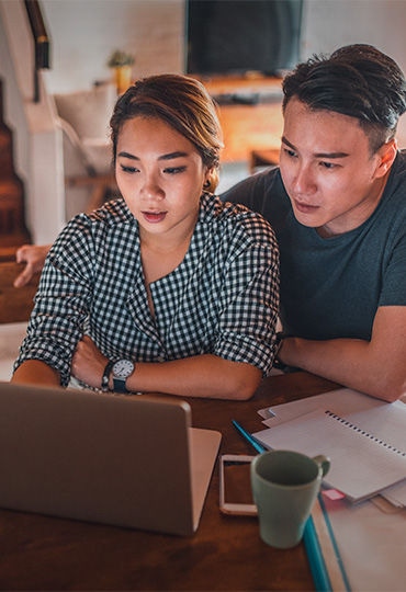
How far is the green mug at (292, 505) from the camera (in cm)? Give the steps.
Edges: (286, 450), (286, 549)
True size across the view ≈ 11.9 cm
Size in the image = 549 − 450 = 99 px
Focal length ≈ 750 px
Depth = focal length × true size / size in the image = 750 × 11.9 / 99 = 90.2 cm
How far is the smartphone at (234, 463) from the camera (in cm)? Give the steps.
Edges: (238, 454), (238, 516)
True size across the view ≈ 8.5 cm
Size in the image = 516 − 454 = 62 px
Depth = focal length × true size / size in the image = 750 × 8.5 / 62 = 102.8 cm
